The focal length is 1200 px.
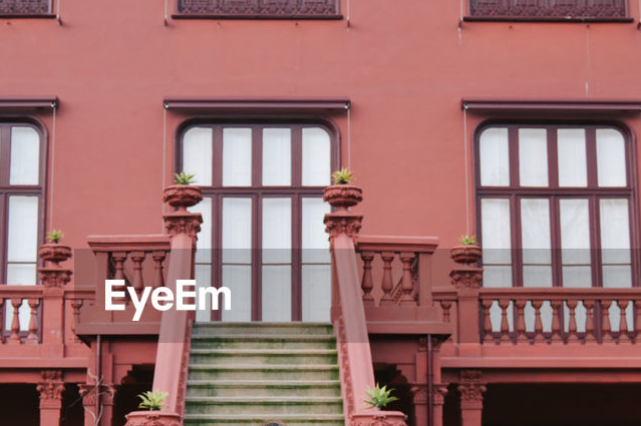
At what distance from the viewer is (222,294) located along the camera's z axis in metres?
15.9

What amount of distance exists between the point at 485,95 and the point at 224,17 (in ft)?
12.0

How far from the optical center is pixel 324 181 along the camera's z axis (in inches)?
643

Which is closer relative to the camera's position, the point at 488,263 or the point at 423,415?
the point at 423,415

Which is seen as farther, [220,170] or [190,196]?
[220,170]

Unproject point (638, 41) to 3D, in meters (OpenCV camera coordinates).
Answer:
(4.32, -2.32, 16.78)

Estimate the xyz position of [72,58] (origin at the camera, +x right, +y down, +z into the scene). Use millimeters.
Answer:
(-3340, -2078, 16250)

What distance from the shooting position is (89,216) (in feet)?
51.6

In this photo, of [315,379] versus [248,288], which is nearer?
[315,379]

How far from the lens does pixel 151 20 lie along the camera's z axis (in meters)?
16.4

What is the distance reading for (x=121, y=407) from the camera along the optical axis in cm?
1478

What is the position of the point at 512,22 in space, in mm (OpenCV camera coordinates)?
(2599, -2581, 16723)

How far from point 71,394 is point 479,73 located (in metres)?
6.90

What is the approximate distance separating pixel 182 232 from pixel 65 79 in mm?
4777

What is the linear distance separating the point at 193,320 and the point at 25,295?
7.37ft

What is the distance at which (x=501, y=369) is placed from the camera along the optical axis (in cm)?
1404

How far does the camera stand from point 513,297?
570 inches

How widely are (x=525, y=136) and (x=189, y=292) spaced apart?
247 inches

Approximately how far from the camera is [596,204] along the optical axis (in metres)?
16.4

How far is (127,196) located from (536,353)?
5632mm

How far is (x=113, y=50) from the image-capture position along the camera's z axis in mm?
16282
